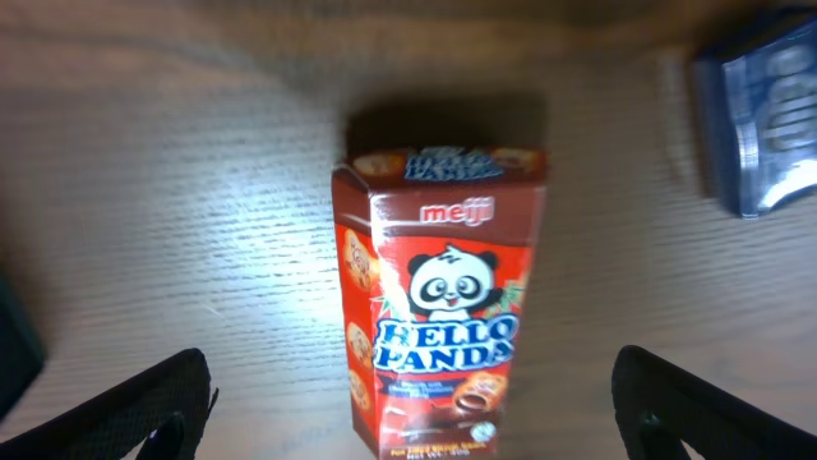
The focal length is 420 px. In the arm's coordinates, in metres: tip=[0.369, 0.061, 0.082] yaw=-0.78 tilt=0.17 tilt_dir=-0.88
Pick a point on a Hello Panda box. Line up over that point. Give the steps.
Hello Panda box: pixel (438, 205)
Where the gripper would land: (380, 266)
Gap right in the image ≈ 0.020 m
Gap up in the image ≈ 0.021 m
Image right, in the arm's axes = (cos(yaw), sin(yaw)) = (cos(-0.78), sin(-0.78)) = (0.711, -0.703)
Image up, in the arm's axes = (-sin(yaw), cos(yaw)) = (0.703, 0.711)
Move = gap right × image right + gap up × image up = 0.020 × (0.711, -0.703) + 0.021 × (0.703, 0.711) = (0.029, 0.001) m
Target = tip + move = (0.369, 0.061) + (0.029, 0.001) = (0.398, 0.062) m
Distance to move = √(0.029² + 0.001²) = 0.029 m
Already lined up (within 0.02 m)? 0.029 ≥ 0.02, so no
